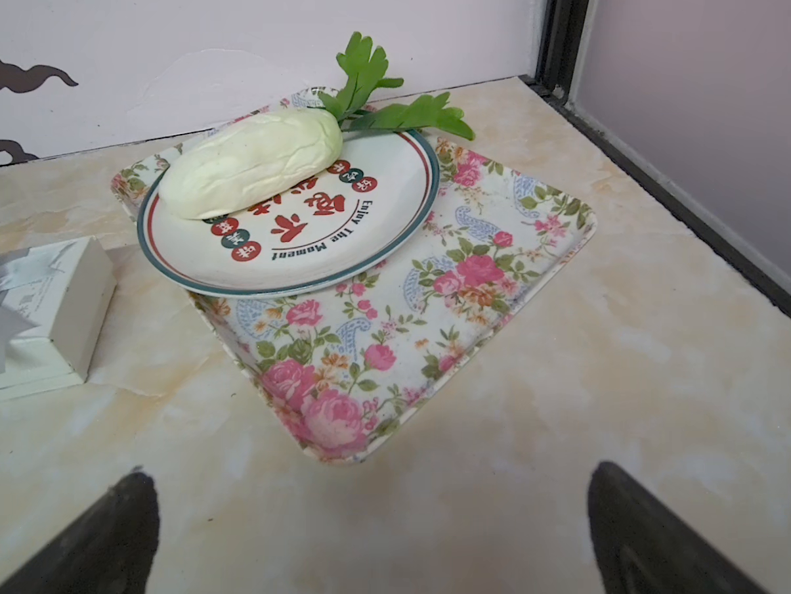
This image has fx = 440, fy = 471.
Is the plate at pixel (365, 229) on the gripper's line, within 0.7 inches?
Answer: no
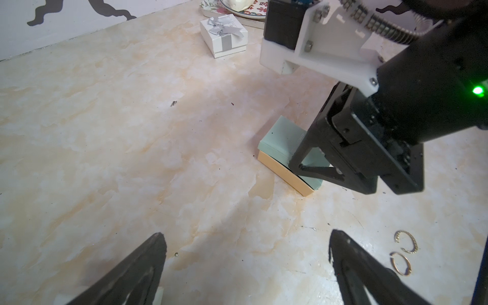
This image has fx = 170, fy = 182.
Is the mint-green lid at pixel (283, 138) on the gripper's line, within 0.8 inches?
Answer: no
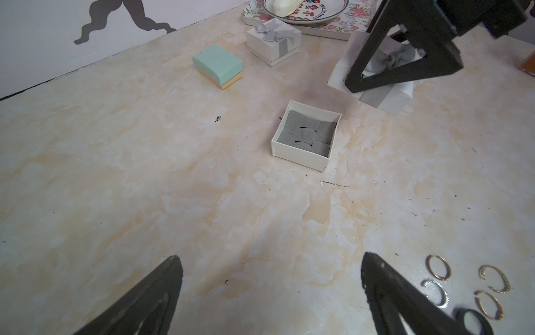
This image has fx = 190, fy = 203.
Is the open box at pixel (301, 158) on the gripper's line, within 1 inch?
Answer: no
